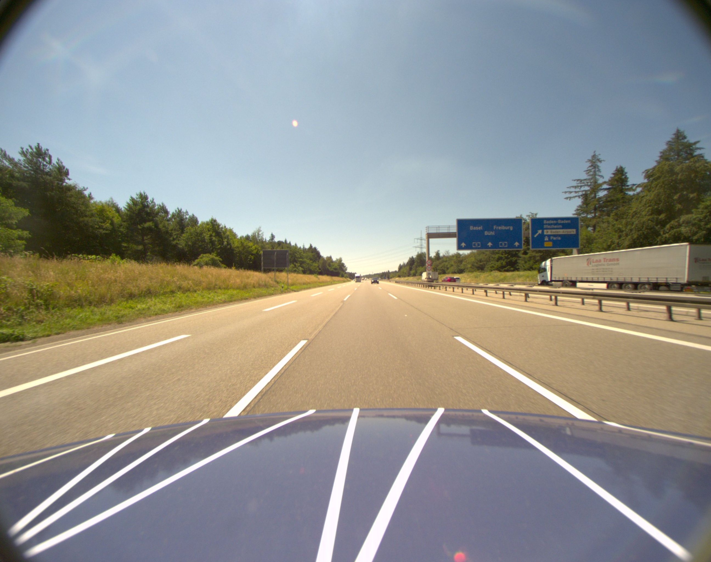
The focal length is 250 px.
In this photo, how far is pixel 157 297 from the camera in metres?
14.5

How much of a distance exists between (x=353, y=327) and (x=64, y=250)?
126 feet

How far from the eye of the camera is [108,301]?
467 inches

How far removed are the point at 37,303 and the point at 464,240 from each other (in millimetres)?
38309

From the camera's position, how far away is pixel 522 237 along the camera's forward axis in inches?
1384

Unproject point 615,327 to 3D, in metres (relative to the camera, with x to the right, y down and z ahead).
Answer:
(7.33, 1.23, 7.09)

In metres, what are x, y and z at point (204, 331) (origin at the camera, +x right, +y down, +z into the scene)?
(-5.45, 1.69, 8.93)

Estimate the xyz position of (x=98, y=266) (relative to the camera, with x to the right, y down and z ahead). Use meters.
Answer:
(-14.28, -0.95, 13.79)

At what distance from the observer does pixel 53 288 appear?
10045 millimetres

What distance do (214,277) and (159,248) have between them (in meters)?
23.7

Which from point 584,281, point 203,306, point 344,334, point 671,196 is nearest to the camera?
point 344,334

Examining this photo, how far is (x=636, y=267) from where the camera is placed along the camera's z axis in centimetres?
2196

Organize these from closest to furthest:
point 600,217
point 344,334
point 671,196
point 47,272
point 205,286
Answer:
point 344,334, point 47,272, point 205,286, point 671,196, point 600,217

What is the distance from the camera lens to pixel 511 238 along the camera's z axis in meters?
35.2

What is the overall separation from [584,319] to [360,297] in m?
15.1

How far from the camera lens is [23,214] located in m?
17.3

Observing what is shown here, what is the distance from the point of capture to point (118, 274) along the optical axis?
44.7 ft

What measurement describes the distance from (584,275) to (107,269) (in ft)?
134

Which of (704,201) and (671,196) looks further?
(671,196)

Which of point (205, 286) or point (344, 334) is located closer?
point (344, 334)

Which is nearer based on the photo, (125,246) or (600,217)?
(125,246)

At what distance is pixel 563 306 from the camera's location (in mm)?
11721

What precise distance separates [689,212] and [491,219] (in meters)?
34.0
